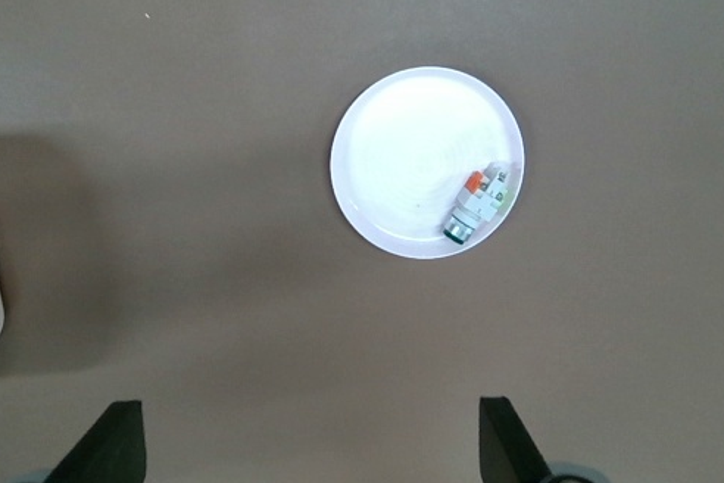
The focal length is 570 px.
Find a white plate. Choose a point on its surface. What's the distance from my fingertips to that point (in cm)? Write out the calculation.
Where the fingertips would meet: at (311, 410), depth ≈ 16.4 cm
White plate: at (426, 127), depth ≈ 55.0 cm
Forward = object depth - fingertip depth = 55.0 - 16.4 = 38.6 cm
Right of the fingertips ≈ 8.5 cm
Down from the fingertips ≈ -13.2 cm
Total distance = sqrt(forward^2 + right^2 + down^2) = sqrt(38.6^2 + 8.5^2 + (-13.2)^2) = 41.7 cm
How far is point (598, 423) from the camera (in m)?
0.62
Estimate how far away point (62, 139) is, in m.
0.56
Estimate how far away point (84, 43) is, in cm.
53.6
